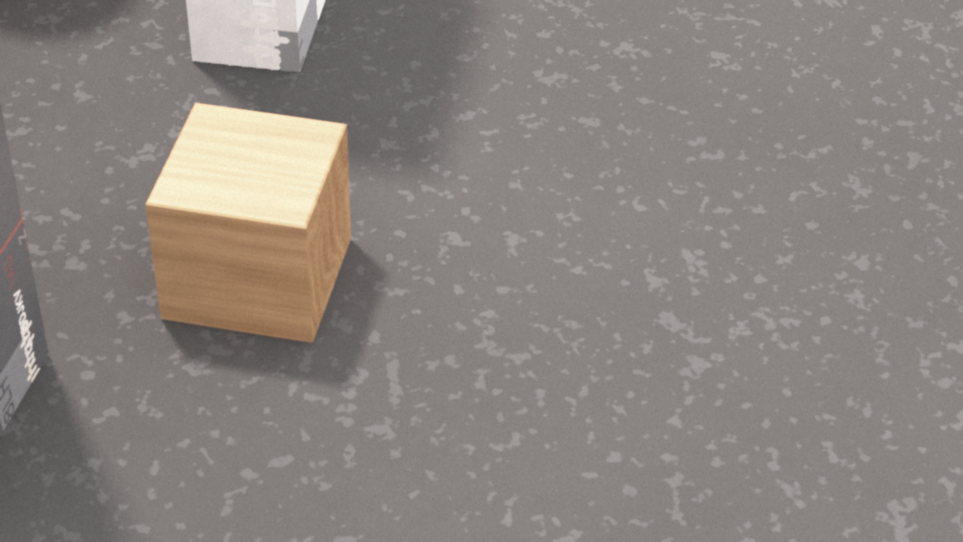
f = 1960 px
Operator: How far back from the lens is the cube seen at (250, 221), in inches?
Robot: 21.0
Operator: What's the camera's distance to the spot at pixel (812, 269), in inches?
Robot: 23.1
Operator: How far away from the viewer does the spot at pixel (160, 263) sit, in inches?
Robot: 21.7
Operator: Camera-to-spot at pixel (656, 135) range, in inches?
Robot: 24.9
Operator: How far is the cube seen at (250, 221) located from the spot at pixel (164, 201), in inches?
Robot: 1.0
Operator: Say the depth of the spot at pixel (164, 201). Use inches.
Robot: 21.1
